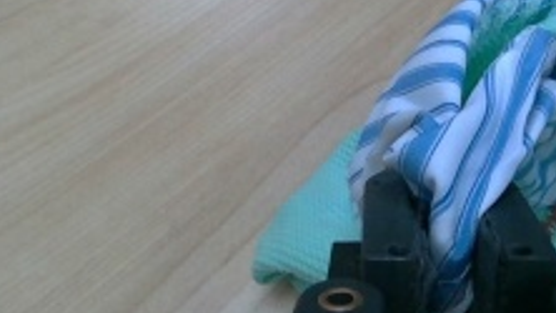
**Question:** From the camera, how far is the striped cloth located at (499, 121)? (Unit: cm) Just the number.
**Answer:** 8.4

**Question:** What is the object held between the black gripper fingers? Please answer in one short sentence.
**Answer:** A cloth with blue and white stripes is between the black gripper fingers.

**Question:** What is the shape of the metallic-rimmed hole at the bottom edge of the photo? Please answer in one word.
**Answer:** Round

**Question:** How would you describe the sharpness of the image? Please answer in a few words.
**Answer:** Slightly blurry, low resolution

